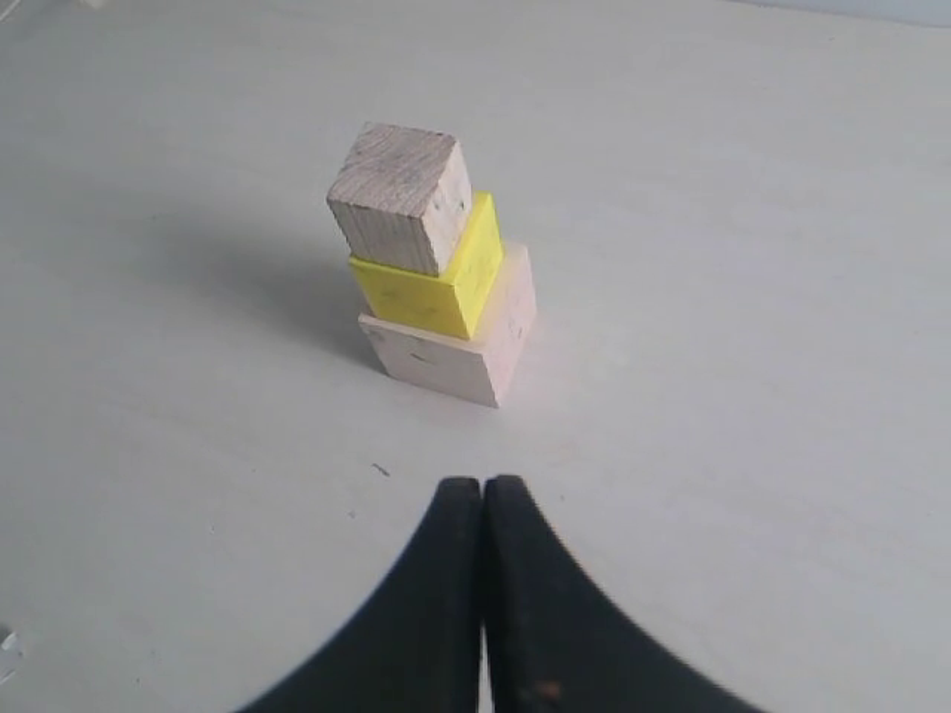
the medium bare-wood cube at x=401, y=192 real width (mm)	68
